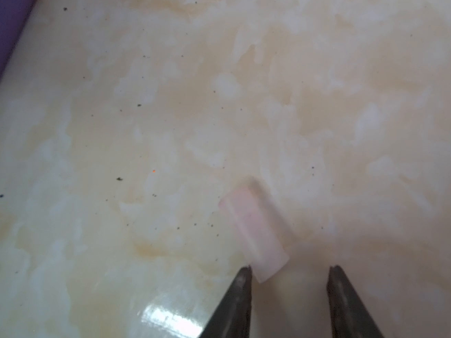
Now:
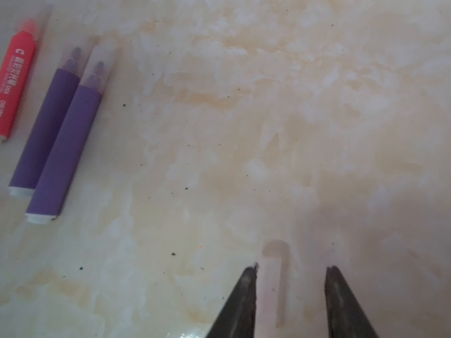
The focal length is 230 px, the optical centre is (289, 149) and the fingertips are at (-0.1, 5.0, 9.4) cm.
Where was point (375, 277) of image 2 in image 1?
[360, 204]
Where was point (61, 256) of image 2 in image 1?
out of view
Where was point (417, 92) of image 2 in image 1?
[419, 5]
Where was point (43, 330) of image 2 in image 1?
out of view
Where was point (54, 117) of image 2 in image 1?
out of view
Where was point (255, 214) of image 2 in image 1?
[221, 135]
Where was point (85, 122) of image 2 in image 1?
[11, 23]
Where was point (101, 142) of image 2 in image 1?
[34, 51]
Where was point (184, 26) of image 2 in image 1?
out of view
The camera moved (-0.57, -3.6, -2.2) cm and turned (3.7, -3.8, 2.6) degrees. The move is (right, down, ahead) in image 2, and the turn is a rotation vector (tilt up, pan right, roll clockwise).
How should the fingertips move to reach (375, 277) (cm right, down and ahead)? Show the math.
Match in image 1: (360, 204)
Lens distortion: small
Corrected for the turn = (360, 204) rotated by (-3.7, 3.8, -2.6) degrees = (381, 218)
Disparity in y = 218 - 277 = -59 px
Pixels from centre = 218 - 149 = 69 px
Depth = (focal length * move down - pixels from centre * move ahead) / disparity = (230 * (-3.6) - 69 * (-2.2)) / (-59) = (-828 - (-151.8)) / (-59) = -676.2 / (-59) = 11.5 cm
Right of the camera: about 4.3 cm
Down from the camera: about 6.0 cm
Offset = (right, down, depth) - fingertips = (4.3, 6.0, 11.5) - (-0.1, 5.0, 9.4) = (4.4, 1.0, 2.1) cm
Between the fingers? maybe
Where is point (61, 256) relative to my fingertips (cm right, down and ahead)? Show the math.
Match in image 1: out of view, so can't triangulate
Estimated depth: about 15.7 cm
Right of the camera: about -15.6 cm
Down from the camera: about 6.8 cm
Offset = (right, down, depth) - fingertips = (-15.6, 6.8, 15.7) - (-0.1, 5.0, 9.4) = (-15.5, 1.8, 6.3) cm
Between the fingers? no
